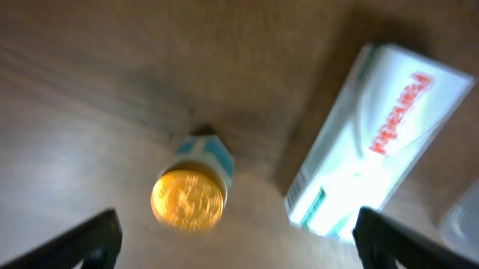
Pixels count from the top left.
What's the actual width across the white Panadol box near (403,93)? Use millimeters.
approx. 56 mm
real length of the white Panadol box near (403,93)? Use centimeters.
approx. 12.1 cm
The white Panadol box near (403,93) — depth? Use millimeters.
approx. 127 mm
